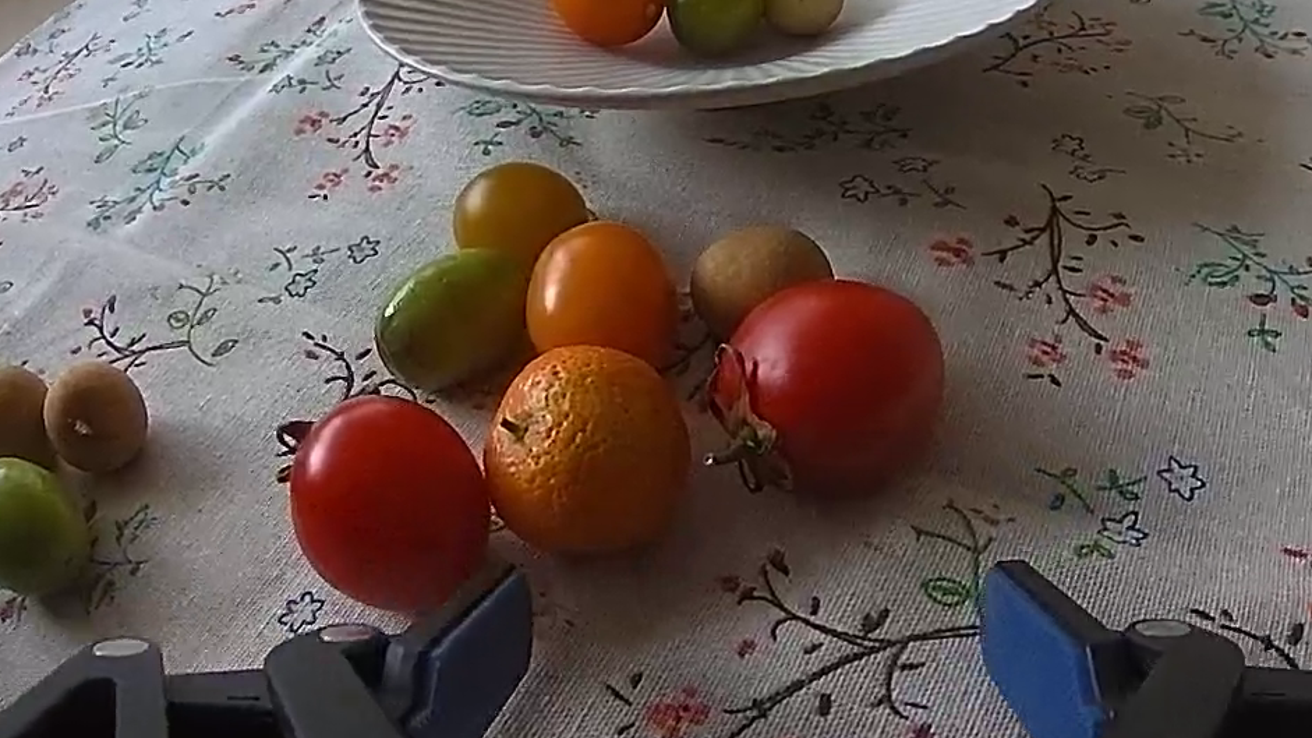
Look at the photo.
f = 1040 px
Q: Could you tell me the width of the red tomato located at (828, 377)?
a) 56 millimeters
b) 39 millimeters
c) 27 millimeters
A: b) 39 millimeters
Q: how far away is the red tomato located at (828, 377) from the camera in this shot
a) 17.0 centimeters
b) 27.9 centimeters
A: a) 17.0 centimeters
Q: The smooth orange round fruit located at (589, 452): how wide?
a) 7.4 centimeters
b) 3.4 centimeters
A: b) 3.4 centimeters
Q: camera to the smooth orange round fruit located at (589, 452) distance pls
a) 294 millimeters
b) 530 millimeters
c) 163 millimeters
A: c) 163 millimeters
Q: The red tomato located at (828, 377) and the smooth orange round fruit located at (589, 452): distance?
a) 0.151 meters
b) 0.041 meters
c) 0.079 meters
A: b) 0.041 meters
